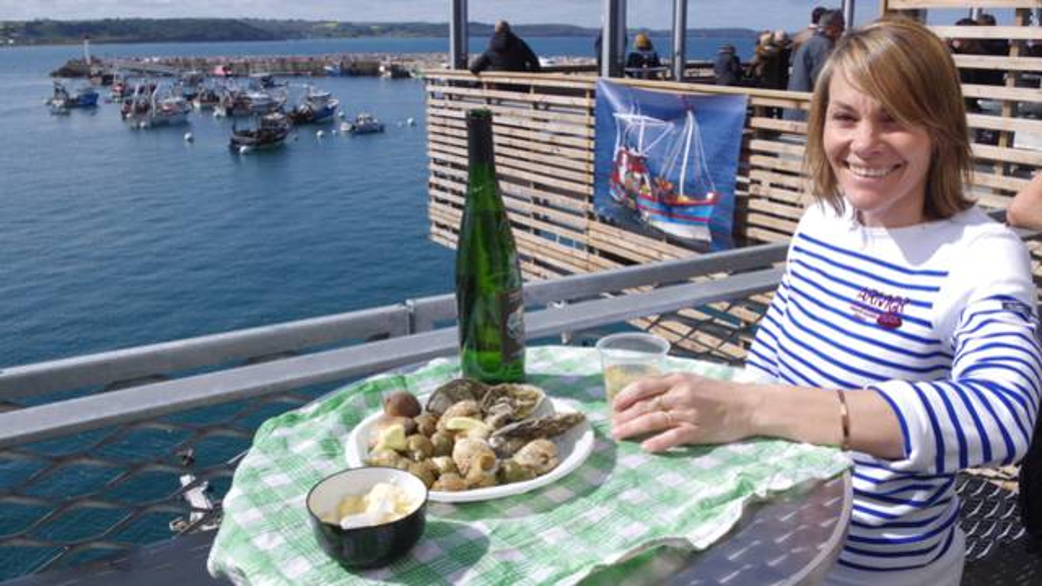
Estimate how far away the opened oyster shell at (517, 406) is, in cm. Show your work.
Endpoints: (483, 411), (543, 391)
Real size ≈ 10.5 cm
Apparent size = √((543 - 483)² + (411 - 391)²) = 63 px
Focal length ≈ 830 px
Depth = focal length · real size / apparent size = 830 · 10.5 / 63 = 138.3 cm
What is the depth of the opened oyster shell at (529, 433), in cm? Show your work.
Endpoints: (491, 446), (580, 412)
Real size ≈ 14.9 cm
Apparent size = √((580 - 491)² + (446 - 412)²) = 95 px
Depth = focal length · real size / apparent size = 830 · 14.9 / 95 = 130.2 cm
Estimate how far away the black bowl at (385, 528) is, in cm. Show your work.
Endpoints: (306, 507), (426, 507)
Real size ≈ 14.4 cm
Apparent size = 426 - 306 = 120 px
Depth = focal length · real size / apparent size = 830 · 14.4 / 120 = 99.6 cm
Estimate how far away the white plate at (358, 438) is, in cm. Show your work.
Endpoints: (344, 460), (597, 439)
Real size ≈ 38.5 cm
Apparent size = √((597 - 344)² + (460 - 439)²) = 254 px
Depth = focal length · real size / apparent size = 830 · 38.5 / 254 = 125.8 cm
